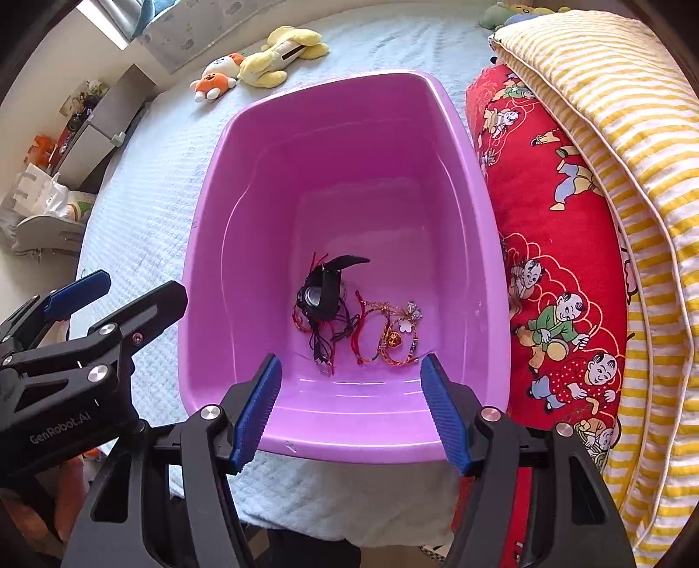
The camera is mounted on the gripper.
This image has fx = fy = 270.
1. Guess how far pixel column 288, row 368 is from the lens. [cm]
35 centimetres
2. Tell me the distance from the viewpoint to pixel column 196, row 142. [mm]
534 millimetres
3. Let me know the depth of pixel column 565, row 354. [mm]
130 millimetres
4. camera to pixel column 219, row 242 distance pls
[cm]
25 centimetres
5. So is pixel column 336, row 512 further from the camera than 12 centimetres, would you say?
yep
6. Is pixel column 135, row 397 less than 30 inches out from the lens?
yep
